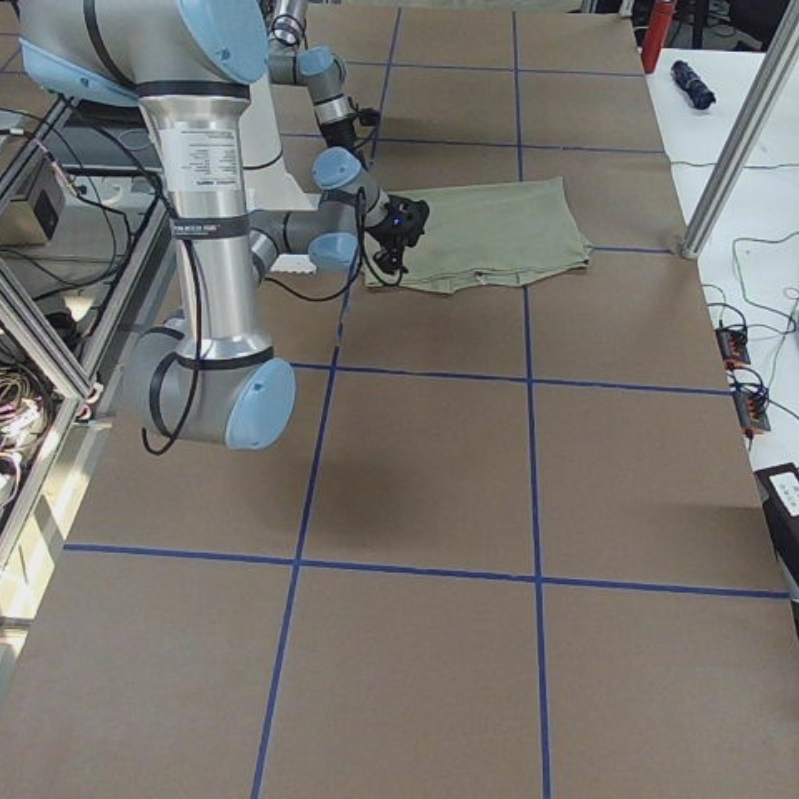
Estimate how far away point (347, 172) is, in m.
1.011
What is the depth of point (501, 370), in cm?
125.3
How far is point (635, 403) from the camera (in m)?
1.208
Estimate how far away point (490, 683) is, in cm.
91.6
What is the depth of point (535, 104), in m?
1.815
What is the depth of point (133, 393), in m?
0.766
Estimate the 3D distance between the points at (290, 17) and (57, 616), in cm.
138.8
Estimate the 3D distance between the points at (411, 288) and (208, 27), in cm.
82.8
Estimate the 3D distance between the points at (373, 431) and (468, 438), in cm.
18.0
